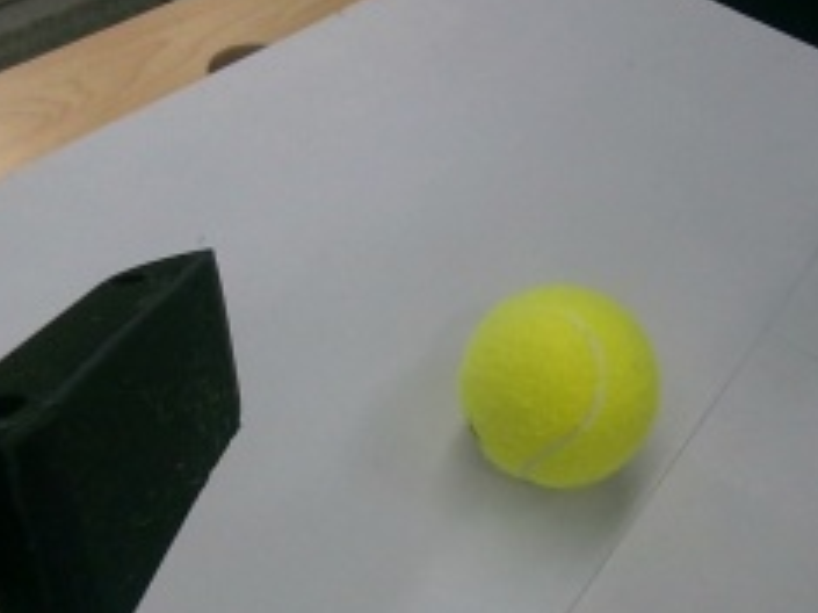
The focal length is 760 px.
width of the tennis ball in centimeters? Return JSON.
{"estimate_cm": 6.4}
